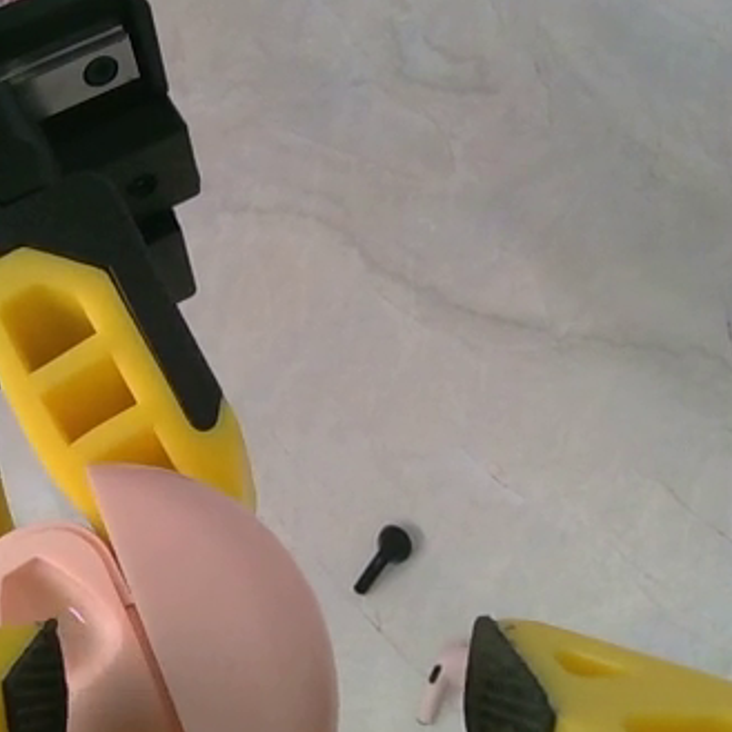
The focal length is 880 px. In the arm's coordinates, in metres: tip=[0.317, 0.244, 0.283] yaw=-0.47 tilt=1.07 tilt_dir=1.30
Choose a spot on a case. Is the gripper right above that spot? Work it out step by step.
Case: at (216, 670)
Going straight down, the gripper lands at: (263, 668)
Gap right in the image ≈ -0.003 m
Gap up in the image ≈ -0.001 m
Image right, in the arm's axes = (cos(yaw), sin(yaw)) = (cos(-0.47), sin(-0.47)) = (0.892, -0.453)
Image up, in the arm's axes = (-sin(yaw), cos(yaw)) = (0.453, 0.892)
Move = gap right × image right + gap up × image up = -0.003 × (0.892, -0.453) + (-0.001) × (0.453, 0.892) = (-0.003, 0.000) m
New position = tip + move = (0.317, 0.244) + (-0.003, 0.000) = (0.314, 0.244) m
Length of the move = √((-0.003)² + 0.000²) = 0.003 m
Lined up (within 0.02 m)? 0.003 < 0.02, so yes
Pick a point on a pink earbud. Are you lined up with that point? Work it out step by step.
Pink earbud: at (439, 684)
Going straight down, the gripper lands at: (263, 668)
Gap right in the image ≈ -0.024 m (measured in the arm's xy plane; from this camera angle, the point appears right of the landing spot)
Gap up in the image ≈ 0.050 m
Image right, in the arm's axes = (cos(yaw), sin(yaw)) = (cos(-0.47), sin(-0.47)) = (0.892, -0.453)
Image up, in the arm's axes = (-sin(yaw), cos(yaw)) = (0.453, 0.892)
Move = gap right × image right + gap up × image up = -0.024 × (0.892, -0.453) + 0.050 × (0.453, 0.892) = (0.001, 0.055) m
New position = tip + move = (0.317, 0.244) + (0.001, 0.055) = (0.318, 0.299) m
Length of the move = √(0.001² + 0.055²) = 0.055 m
Lined up (within 0.02 m)? 0.055 ≥ 0.02, so no
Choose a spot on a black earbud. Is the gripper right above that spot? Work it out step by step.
Black earbud: at (383, 559)
Going straight down, the gripper lands at: (263, 668)
Gap right in the image ≈ -0.041 m (measured in the arm's xy plane; from this camera angle, the point appears right of the landing spot)
Gap up in the image ≈ 0.100 m
Image right, in the arm's axes = (cos(yaw), sin(yaw)) = (cos(-0.47), sin(-0.47)) = (0.892, -0.453)
Image up, in the arm's axes = (-sin(yaw), cos(yaw)) = (0.453, 0.892)
Move = gap right × image right + gap up × image up = -0.041 × (0.892, -0.453) + 0.100 × (0.453, 0.892) = (0.009, 0.108) m
New position = tip + move = (0.317, 0.244) + (0.009, 0.108) = (0.326, 0.352) m
Length of the move = √(0.009² + 0.108²) = 0.108 m
Lined up (within 0.02 m)? 0.108 ≥ 0.02, so no
